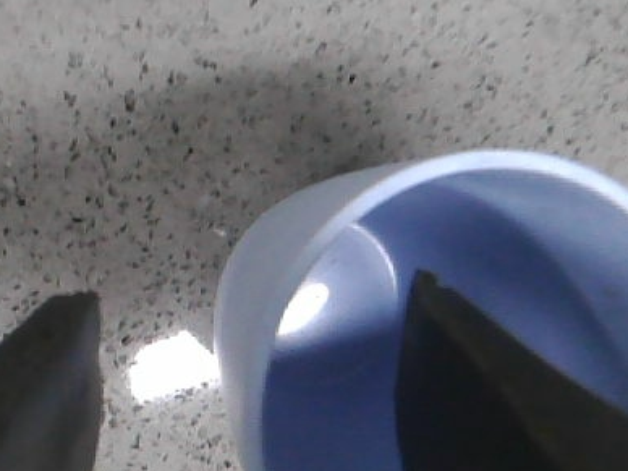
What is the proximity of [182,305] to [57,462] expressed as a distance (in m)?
0.12

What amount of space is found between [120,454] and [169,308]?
0.131 ft

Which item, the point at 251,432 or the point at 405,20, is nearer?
the point at 251,432

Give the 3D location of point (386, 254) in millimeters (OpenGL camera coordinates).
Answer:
(20, -5, -229)

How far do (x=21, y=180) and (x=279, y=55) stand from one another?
0.255 feet

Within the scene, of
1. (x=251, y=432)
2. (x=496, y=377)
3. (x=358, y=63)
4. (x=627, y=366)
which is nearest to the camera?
(x=496, y=377)

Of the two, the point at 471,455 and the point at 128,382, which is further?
the point at 128,382

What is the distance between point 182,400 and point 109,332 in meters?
0.03

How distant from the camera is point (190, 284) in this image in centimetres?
21.7

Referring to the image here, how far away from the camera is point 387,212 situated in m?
0.22

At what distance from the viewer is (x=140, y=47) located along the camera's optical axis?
0.685 ft

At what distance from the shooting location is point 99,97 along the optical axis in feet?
0.68

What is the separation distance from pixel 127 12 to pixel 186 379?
0.331ft

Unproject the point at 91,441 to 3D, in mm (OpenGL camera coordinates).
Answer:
(-30, -28, -109)

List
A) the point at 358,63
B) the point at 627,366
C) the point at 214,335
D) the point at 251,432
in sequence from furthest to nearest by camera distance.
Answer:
1. the point at 358,63
2. the point at 214,335
3. the point at 627,366
4. the point at 251,432

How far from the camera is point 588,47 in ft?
0.79

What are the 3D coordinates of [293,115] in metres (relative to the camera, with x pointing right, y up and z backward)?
(-0.006, 0.034, -0.221)

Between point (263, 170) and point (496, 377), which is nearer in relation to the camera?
point (496, 377)

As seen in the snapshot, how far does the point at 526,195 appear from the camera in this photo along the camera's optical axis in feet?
0.50

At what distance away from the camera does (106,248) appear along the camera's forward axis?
0.21m

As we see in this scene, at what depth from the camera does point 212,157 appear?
216 millimetres

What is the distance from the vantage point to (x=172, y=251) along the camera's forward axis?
21.5 cm

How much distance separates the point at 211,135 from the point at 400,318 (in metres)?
0.07
